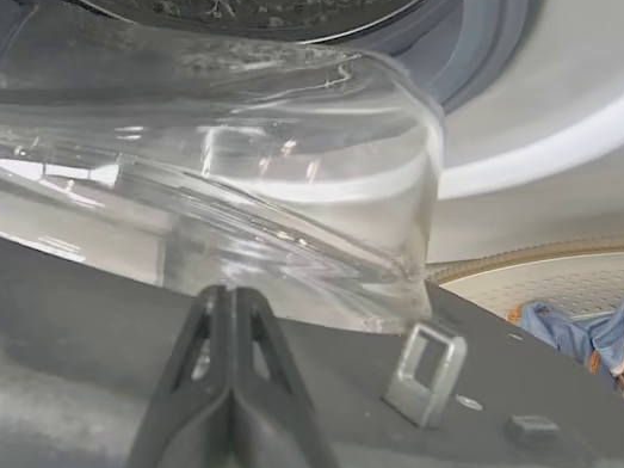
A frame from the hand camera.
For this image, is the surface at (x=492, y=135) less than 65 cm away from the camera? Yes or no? yes
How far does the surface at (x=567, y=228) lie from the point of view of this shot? approx. 50.9 cm
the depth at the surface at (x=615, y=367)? approx. 45.8 cm
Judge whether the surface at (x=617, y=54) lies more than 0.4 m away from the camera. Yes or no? no
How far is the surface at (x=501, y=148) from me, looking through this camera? approx. 40.5 cm
